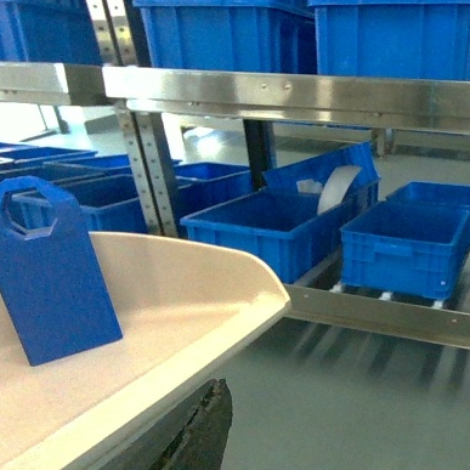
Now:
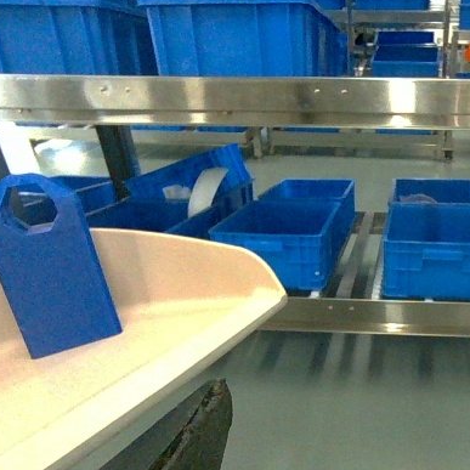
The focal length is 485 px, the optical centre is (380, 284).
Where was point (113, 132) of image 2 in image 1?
[257, 125]
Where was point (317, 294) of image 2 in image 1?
[440, 305]
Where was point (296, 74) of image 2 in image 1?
[455, 78]
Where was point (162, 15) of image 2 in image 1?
[329, 15]
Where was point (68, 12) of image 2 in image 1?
[244, 12]
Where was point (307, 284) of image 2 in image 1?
[431, 293]
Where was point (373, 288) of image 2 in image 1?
out of view
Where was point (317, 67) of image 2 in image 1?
out of view
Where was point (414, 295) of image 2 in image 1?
out of view
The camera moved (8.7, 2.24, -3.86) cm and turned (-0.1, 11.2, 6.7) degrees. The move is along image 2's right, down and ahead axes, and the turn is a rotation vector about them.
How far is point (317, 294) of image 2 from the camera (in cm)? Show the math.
Same point in image 1: (440, 305)
Lens distortion: small
Corrected for the turn = (440, 305) rotated by (0.1, -11.2, -6.7) degrees = (347, 302)
Disparity in x = 347 - 317 = 30 px
Pixels from centre = 347 - 380 = -33 px
Depth = (focal length * move right - pixels from centre * move ahead) / disparity = (485 * 8.7 - (-33) * (-3.86)) / 30 = (4219.5 - 127.38) / 30 = 4092.12 / 30 = 136.4 cm
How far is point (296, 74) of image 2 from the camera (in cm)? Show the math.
Same point in image 1: (455, 78)
Lens distortion: small
Corrected for the turn = (455, 78) rotated by (0.1, -11.2, -6.7) degrees = (335, 76)
Disparity in x = 335 - 296 = 39 px
Pixels from centre = 335 - 380 = -45 px
Depth = (focal length * move right - pixels from centre * move ahead) / disparity = (485 * 8.7 - (-45) * (-3.86)) / 39 = (4219.5 - 173.7) / 39 = 4045.8 / 39 = 103.7 cm
